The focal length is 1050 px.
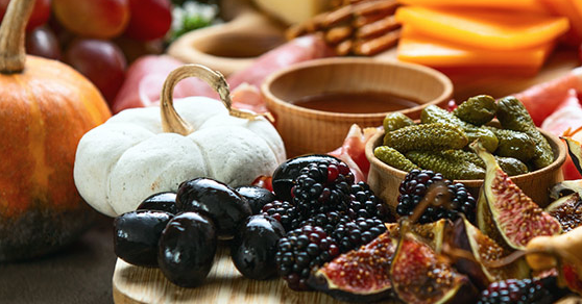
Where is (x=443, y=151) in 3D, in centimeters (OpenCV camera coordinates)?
(32, 0, 218)

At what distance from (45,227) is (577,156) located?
126cm

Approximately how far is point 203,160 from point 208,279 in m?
0.39

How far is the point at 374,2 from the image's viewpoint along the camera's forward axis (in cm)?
335

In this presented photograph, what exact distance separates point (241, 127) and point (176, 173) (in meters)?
0.21

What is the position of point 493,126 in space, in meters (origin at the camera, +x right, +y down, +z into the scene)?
(0.45, -0.06, 2.31)

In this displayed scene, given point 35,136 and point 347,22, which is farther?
point 347,22

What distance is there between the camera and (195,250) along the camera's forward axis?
1957mm

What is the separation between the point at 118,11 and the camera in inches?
123

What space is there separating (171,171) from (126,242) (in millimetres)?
296

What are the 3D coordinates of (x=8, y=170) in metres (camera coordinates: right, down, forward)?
(-0.64, 0.04, 2.48)

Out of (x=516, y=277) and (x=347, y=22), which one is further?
(x=347, y=22)

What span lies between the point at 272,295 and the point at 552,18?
5.12 ft

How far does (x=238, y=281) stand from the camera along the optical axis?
6.65 ft

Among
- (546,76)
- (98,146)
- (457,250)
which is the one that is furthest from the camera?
(546,76)

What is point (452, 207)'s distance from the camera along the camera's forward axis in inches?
79.5

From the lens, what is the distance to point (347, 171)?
86.3 inches

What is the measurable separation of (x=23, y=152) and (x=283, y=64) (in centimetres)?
84

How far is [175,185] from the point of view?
2.31 meters

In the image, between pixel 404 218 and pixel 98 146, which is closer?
pixel 404 218

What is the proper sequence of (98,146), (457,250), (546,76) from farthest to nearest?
(546,76) → (98,146) → (457,250)

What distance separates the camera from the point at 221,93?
2.47 meters

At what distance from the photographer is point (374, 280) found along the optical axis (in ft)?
6.22
